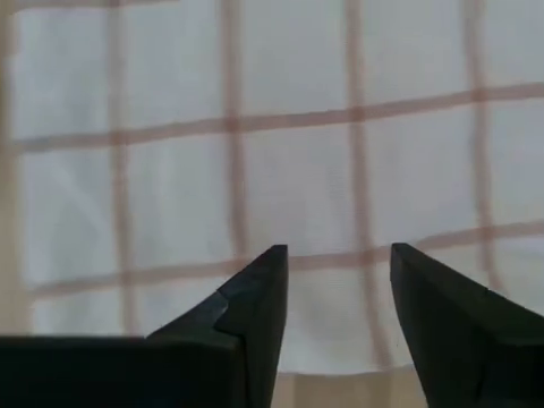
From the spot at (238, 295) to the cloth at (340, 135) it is 117 millimeters.
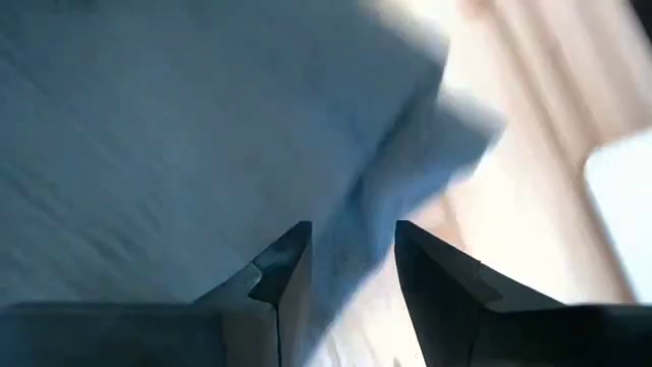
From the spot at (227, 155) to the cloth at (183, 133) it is 20 millimeters.
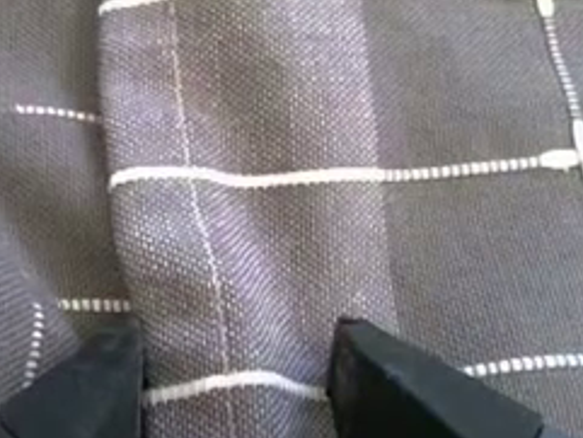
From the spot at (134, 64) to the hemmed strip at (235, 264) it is 38 millimeters.
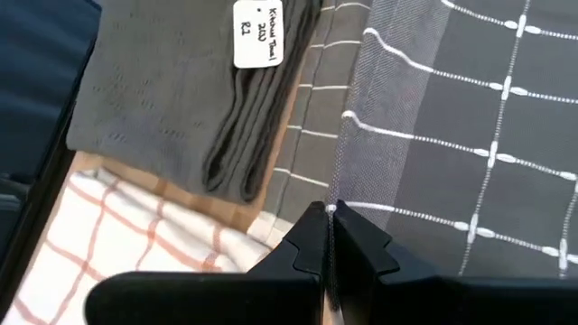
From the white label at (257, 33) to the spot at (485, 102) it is 149 millimeters.
